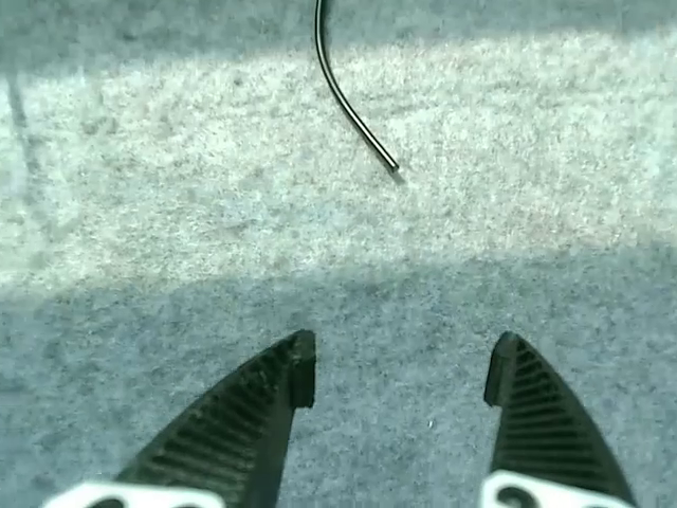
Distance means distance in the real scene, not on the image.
**What's the length of the vector from the spot at pixel column 389, row 387 to the spot at pixel column 262, row 158? Use a full sentence.**
As the crow flies, the spot at pixel column 389, row 387 to the spot at pixel column 262, row 158 is 0.099 m.

**How far off is the spot at pixel column 389, row 387 from whoever took this picture? Use a full sentence.**
Along the camera's viewing axis, the spot at pixel column 389, row 387 is 0.180 m out.

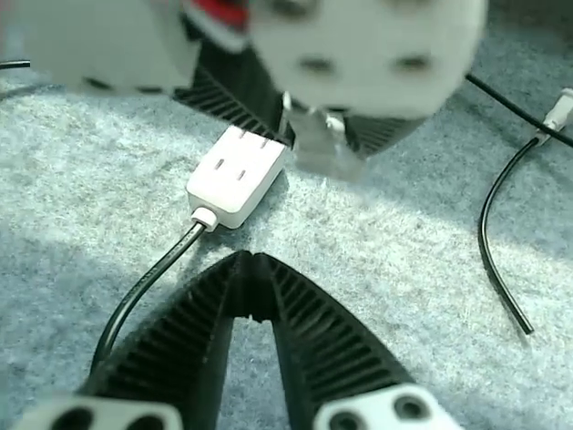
**What's the length of the vector from the spot at pixel column 107, row 294 to the spot at pixel column 332, row 363? Use a full sentence.**
As the crow flies, the spot at pixel column 107, row 294 to the spot at pixel column 332, row 363 is 0.144 m.

**How far off is the spot at pixel column 118, row 188 from whoever took this picture? Use a full sentence.**
Along the camera's viewing axis, the spot at pixel column 118, row 188 is 0.238 m out.

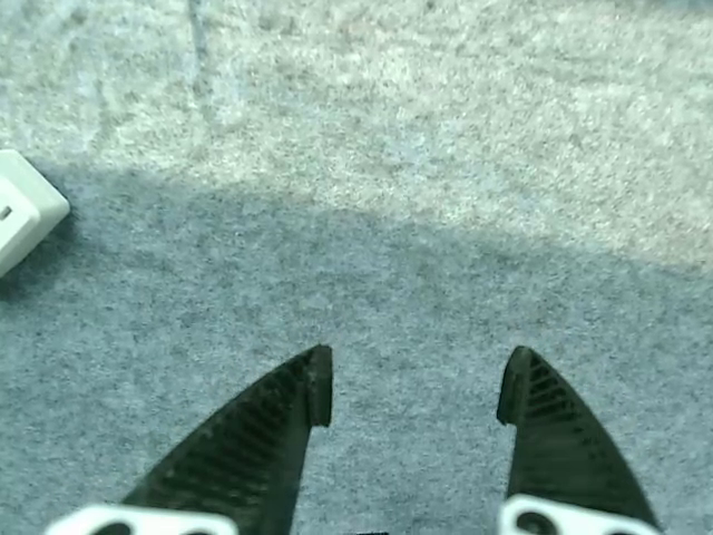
**What's the length of the vector from the spot at pixel column 136, row 457 to the spot at pixel column 509, row 148? Use a full sentence.**
As the crow flies, the spot at pixel column 136, row 457 to the spot at pixel column 509, row 148 is 0.199 m.

**How far off is the spot at pixel column 602, row 75 from whoever took this picture? Use a full sentence.**
Along the camera's viewing axis, the spot at pixel column 602, row 75 is 0.178 m out.

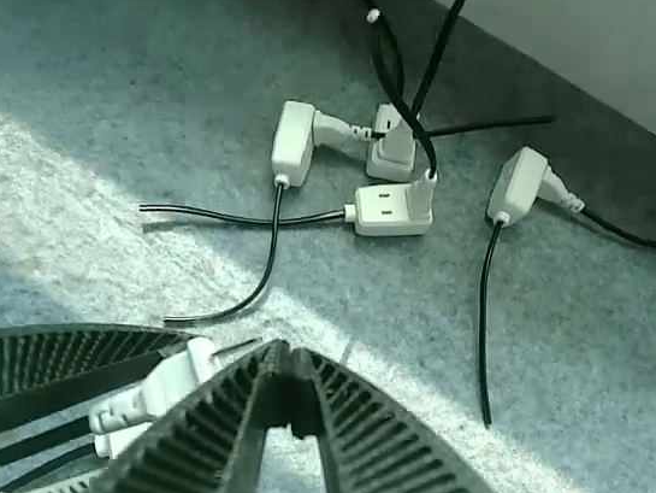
**What's the length of the vector from the spot at pixel column 529, row 180 to the spot at pixel column 105, row 19? Use a full sentence.**
As the crow flies, the spot at pixel column 529, row 180 to the spot at pixel column 105, row 19 is 0.312 m.

**How far off is the spot at pixel column 470, row 113 from whoever took this picture? Use a full sentence.**
Along the camera's viewing axis, the spot at pixel column 470, row 113 is 0.406 m out.

